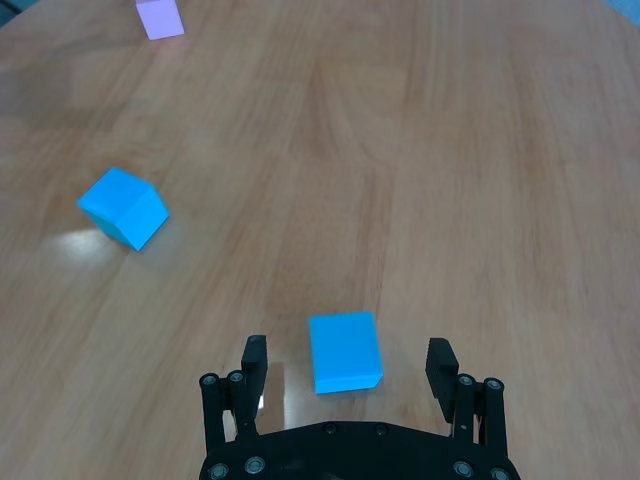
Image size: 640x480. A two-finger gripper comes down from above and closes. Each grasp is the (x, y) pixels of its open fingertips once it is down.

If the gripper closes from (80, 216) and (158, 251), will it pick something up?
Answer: Yes

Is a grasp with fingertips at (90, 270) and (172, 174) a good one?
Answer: Yes

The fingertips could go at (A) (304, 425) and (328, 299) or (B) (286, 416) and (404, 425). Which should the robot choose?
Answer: A

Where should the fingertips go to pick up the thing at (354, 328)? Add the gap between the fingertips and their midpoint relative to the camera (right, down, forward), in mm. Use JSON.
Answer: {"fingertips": [[289, 362], [395, 356]], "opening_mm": 52, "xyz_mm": [11, 58, 196]}

